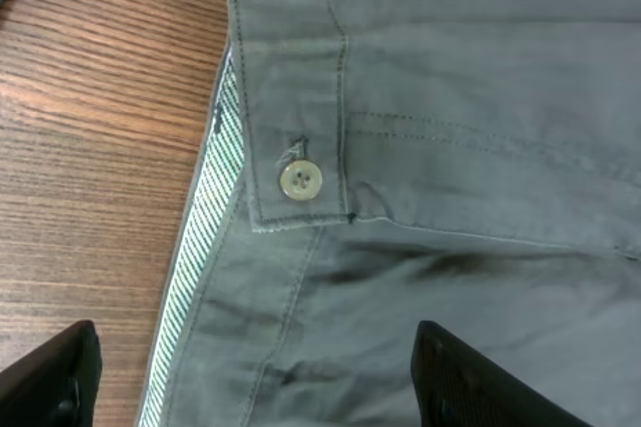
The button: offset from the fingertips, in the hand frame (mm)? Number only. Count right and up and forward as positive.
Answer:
16, 2, 81
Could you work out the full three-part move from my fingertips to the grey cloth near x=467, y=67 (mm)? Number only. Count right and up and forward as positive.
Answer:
83, 36, 111
